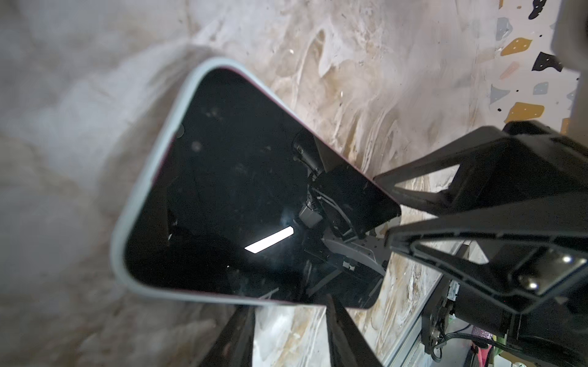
In the left-right direction, how far is the phone at (238, 190) from the fingers?
2 cm left
How far from the camera would you say the phone at (238, 190) is?
8 cm
